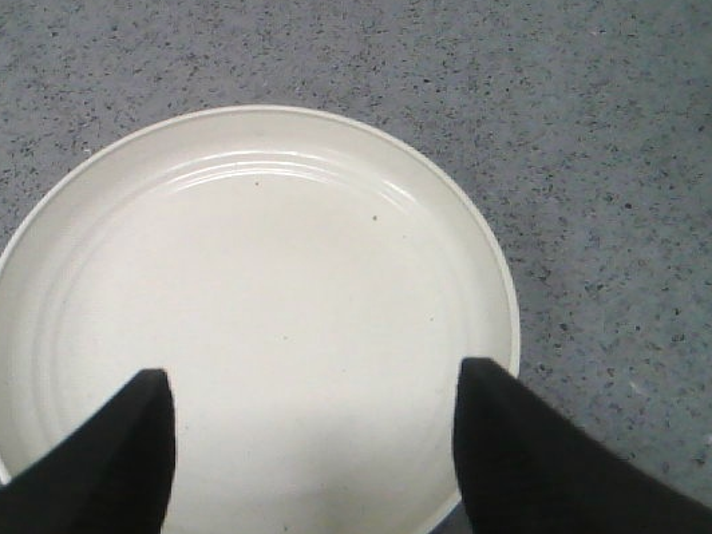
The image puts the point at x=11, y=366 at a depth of 23.9 centimetres.
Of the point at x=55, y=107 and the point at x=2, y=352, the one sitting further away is the point at x=55, y=107.
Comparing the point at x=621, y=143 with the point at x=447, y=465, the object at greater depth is the point at x=621, y=143.
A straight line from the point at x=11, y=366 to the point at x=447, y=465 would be 15.8 centimetres long.
